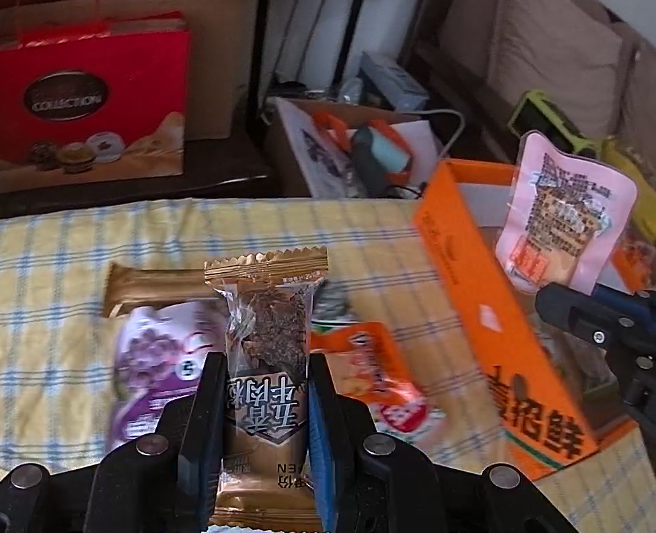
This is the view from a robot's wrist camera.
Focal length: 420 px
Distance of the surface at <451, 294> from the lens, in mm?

322 mm.

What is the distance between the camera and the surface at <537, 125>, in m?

0.581 m.

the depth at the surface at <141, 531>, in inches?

1.9 in.

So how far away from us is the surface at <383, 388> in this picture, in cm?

23.9 cm.

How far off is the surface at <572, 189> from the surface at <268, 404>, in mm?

147 mm.

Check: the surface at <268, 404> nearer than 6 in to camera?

Yes.

